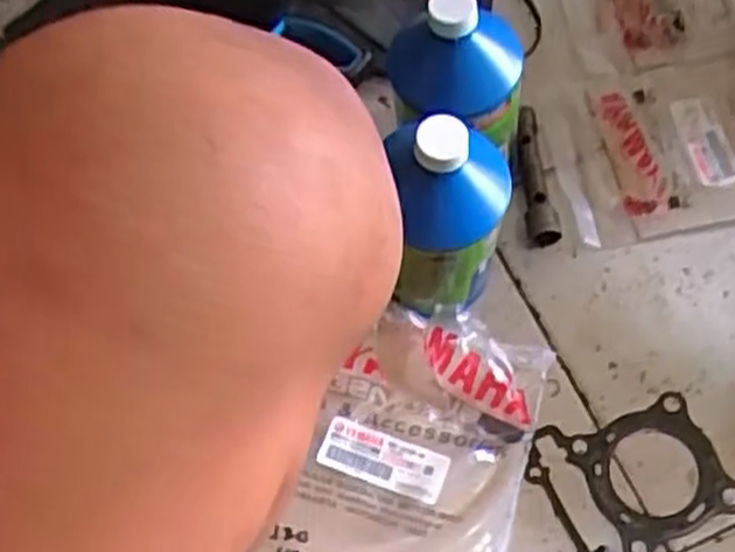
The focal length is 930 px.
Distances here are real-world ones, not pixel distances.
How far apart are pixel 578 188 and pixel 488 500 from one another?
25.9 centimetres

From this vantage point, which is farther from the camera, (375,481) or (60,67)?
(375,481)

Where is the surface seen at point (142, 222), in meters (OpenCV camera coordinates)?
(-0.046, -0.011, 0.196)

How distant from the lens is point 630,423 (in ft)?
2.051

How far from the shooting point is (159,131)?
20.0 cm

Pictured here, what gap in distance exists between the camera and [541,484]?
0.609m

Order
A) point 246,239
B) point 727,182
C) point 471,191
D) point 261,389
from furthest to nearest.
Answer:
point 727,182 > point 471,191 > point 261,389 > point 246,239

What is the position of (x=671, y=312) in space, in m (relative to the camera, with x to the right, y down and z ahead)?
(0.224, 0.026, 0.669)

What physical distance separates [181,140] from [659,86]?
2.111 ft

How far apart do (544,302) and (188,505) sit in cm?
48.9

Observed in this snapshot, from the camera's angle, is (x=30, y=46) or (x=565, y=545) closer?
(x=30, y=46)

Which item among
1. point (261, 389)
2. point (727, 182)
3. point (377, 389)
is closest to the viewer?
point (261, 389)

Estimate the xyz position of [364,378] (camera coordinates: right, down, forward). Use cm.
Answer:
(-0.2, 6.9, 62.2)

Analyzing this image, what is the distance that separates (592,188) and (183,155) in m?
0.559

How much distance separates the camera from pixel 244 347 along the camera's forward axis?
21.1cm

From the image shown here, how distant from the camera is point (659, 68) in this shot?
76.5 centimetres

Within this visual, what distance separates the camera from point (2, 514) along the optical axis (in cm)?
20.8

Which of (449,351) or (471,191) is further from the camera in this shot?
(449,351)

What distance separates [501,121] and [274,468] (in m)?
0.458

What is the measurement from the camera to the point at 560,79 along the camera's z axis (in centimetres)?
77.4

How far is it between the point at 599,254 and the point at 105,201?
1.766 feet

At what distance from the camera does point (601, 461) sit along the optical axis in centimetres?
61.3

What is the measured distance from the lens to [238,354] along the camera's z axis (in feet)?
0.691
